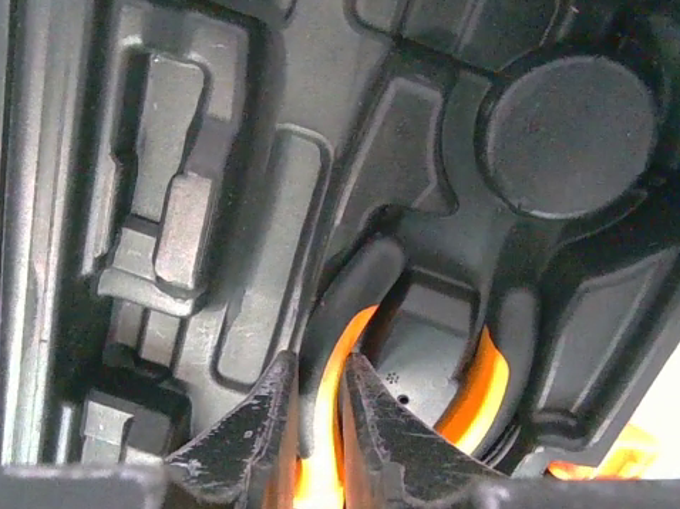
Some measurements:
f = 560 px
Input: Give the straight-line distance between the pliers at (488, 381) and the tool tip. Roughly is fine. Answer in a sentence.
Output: From the fingertips, the distance to the pliers at (488, 381) comes to 4cm.
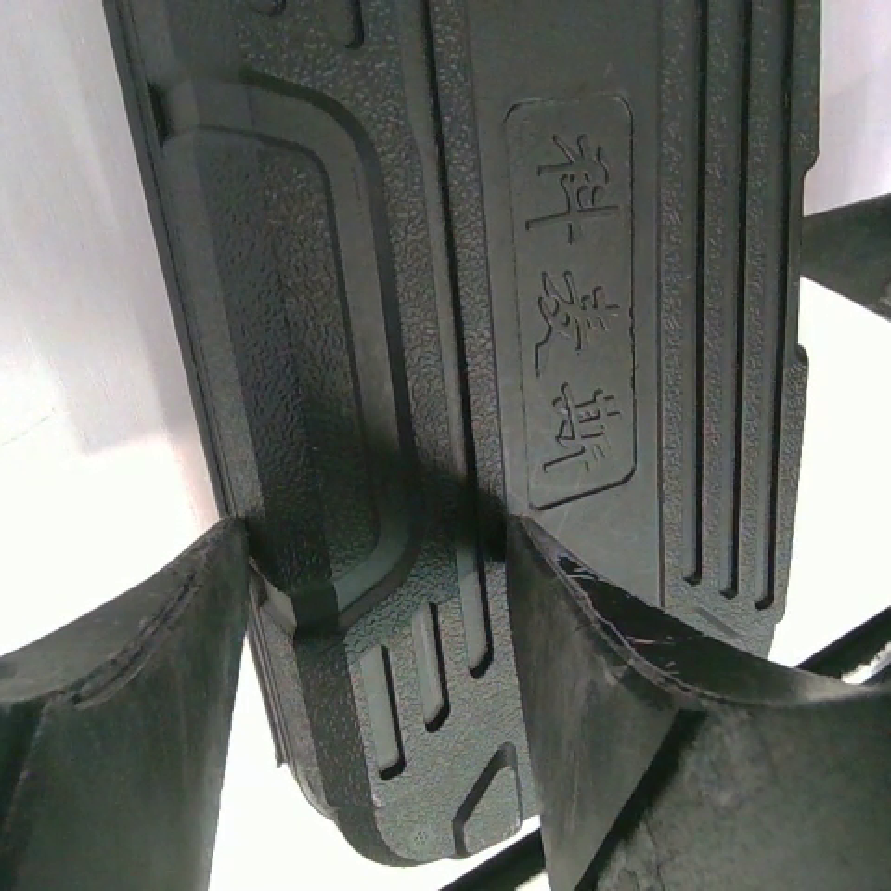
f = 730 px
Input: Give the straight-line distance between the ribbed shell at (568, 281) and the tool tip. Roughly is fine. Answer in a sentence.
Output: From the fingertips, the distance to the ribbed shell at (568, 281) comes to 6cm.
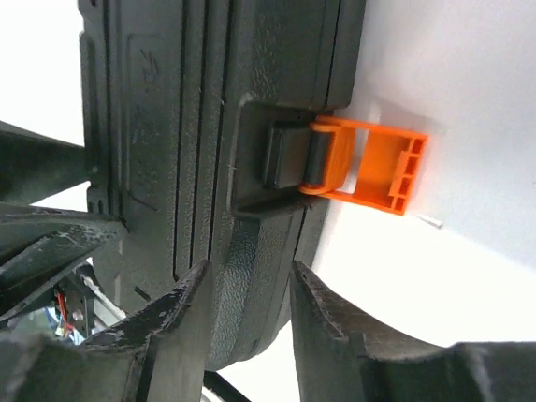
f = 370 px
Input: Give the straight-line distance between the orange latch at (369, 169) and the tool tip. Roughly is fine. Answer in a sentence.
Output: From the fingertips, the distance to the orange latch at (369, 169) comes to 7cm.
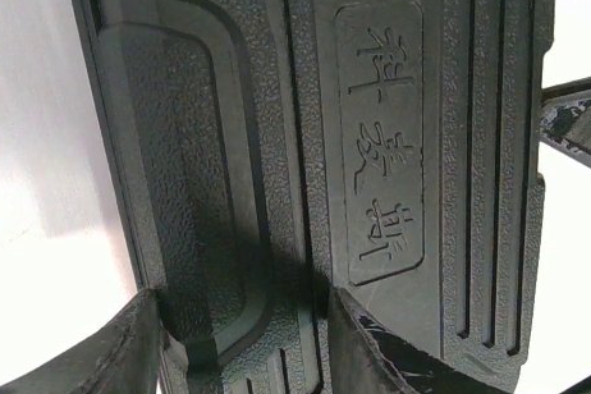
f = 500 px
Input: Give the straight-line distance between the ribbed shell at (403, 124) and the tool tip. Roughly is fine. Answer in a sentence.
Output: From the fingertips, the distance to the ribbed shell at (403, 124) comes to 7cm.
